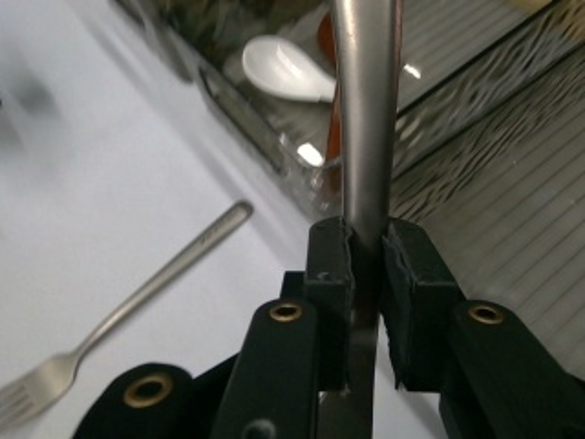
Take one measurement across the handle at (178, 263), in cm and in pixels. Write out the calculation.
Actual size: about 12.6 cm
Edges: (76, 350), (248, 205)
Apparent size = sqrt((248 - 76)^2 + (350 - 205)^2) = 225 px
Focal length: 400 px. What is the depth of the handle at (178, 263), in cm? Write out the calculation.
Depth = focal length * actual size / apparent size = 400 * 12.6 / 225 = 22.4 cm
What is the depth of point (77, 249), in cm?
25.2
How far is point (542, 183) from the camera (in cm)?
24.0
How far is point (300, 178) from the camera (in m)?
0.199
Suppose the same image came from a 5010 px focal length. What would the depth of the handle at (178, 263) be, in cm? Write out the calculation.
Depth = focal length * actual size / apparent size = 5010 * 12.6 / 225 = 280.6 cm
